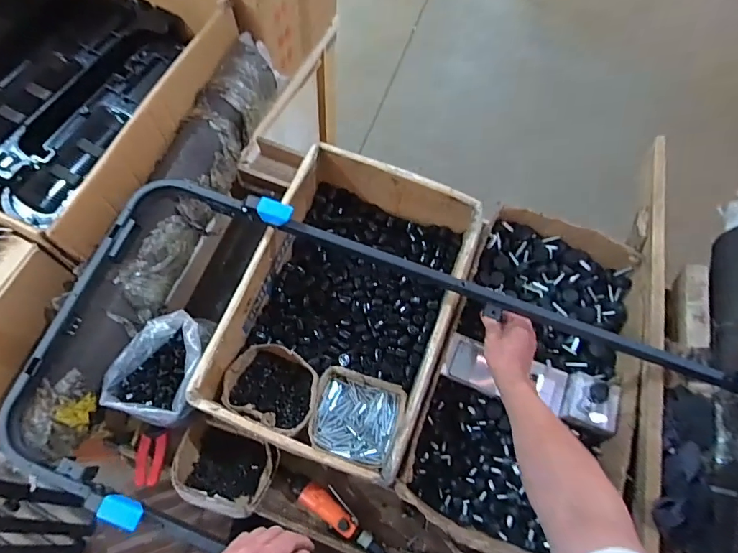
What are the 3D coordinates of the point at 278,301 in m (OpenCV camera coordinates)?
(-0.181, 0.050, 0.895)

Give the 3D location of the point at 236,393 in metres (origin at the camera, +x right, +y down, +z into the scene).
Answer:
(-0.246, 0.216, 0.825)

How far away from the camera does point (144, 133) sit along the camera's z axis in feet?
2.637

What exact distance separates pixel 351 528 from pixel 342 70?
1.929 meters

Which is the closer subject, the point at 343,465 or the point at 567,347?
the point at 343,465

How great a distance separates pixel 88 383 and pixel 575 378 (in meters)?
0.820

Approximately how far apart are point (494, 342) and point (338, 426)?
0.316m

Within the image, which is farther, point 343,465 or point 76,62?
point 76,62

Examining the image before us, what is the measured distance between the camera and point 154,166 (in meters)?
0.841

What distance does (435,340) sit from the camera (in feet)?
2.449

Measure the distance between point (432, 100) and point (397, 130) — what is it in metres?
0.202

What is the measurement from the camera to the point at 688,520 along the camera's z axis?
650 mm

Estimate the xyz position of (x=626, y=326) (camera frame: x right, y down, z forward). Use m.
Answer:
(0.473, 0.093, 0.856)

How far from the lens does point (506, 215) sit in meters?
0.909

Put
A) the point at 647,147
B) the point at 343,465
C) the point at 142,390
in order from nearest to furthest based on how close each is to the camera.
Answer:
the point at 343,465 < the point at 142,390 < the point at 647,147

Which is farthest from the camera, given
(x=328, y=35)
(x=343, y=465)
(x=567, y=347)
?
(x=328, y=35)

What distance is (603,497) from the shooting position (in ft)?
1.621

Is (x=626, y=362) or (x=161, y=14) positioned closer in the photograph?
(x=626, y=362)

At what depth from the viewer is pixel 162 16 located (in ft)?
3.231

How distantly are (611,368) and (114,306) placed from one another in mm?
856

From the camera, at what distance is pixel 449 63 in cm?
181.6

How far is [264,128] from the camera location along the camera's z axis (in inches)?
44.31

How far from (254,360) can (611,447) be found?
634 mm
